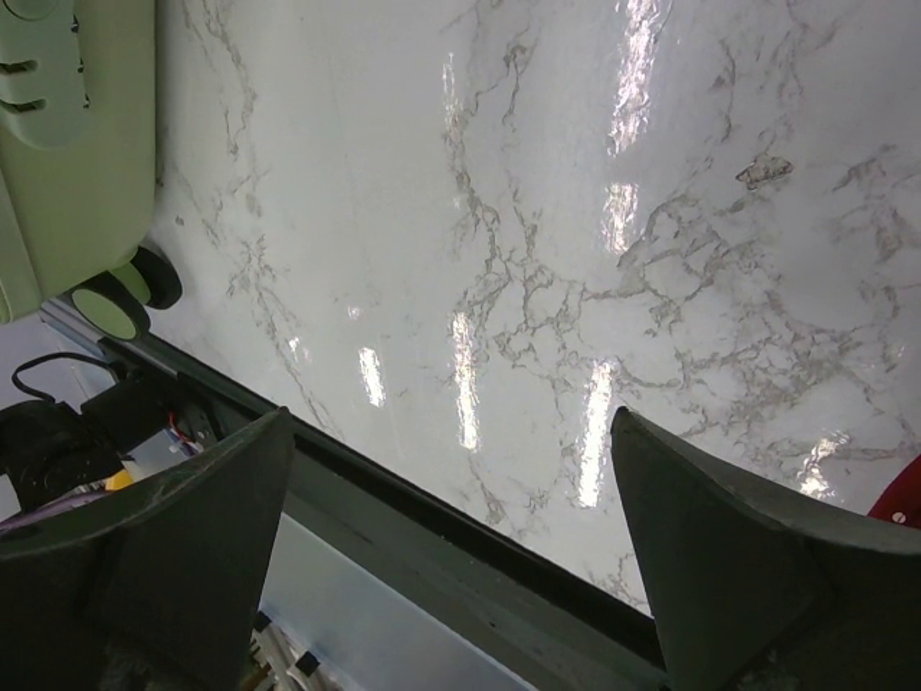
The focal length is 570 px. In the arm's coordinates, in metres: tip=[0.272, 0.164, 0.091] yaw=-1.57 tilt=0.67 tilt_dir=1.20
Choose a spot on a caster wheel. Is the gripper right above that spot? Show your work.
Caster wheel: at (101, 298)
Where the gripper would land: (586, 294)
Gap right in the picture ≈ -0.313 m
Gap up in the picture ≈ -0.089 m
Picture right, in the arm's axes = (cos(yaw), sin(yaw)) = (cos(-1.57), sin(-1.57)) = (0.001, -1.000)
Picture up, in the arm's axes = (-sin(yaw), cos(yaw)) = (1.000, 0.001)
Move = gap right × picture right + gap up × picture up = -0.313 × (0.001, -1.000) + (-0.089) × (1.000, 0.001) = (-0.089, 0.313) m
Goal = tip + move = (0.272, 0.164) + (-0.089, 0.313) = (0.183, 0.477) m
Length of the move = √((-0.089)² + 0.313²) = 0.325 m
Lined up (within 0.02 m)? 0.325 ≥ 0.02, so no
